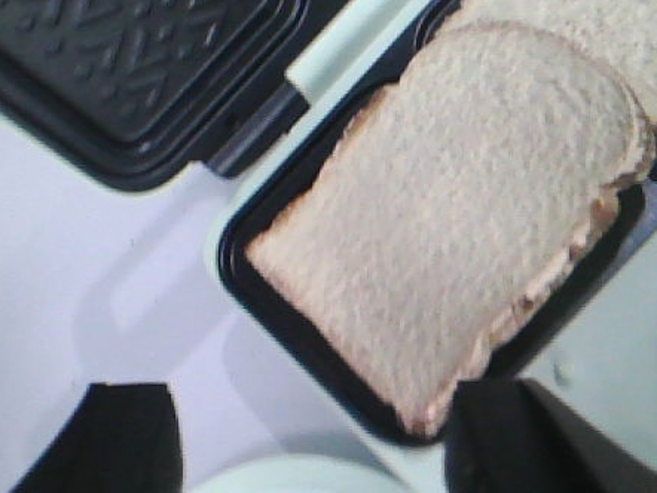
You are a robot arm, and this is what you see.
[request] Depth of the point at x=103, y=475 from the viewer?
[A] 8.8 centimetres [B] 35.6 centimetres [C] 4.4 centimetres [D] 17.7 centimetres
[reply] A
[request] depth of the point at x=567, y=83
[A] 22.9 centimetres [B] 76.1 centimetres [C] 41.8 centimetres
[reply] A
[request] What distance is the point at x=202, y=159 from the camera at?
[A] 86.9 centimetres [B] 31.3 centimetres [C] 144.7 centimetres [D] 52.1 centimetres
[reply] B
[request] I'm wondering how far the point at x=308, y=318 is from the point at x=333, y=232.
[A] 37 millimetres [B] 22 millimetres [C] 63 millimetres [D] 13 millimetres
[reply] A
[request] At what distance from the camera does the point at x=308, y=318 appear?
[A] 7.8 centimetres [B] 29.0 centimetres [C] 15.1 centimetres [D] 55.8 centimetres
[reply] B
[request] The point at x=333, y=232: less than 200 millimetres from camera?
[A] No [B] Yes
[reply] A
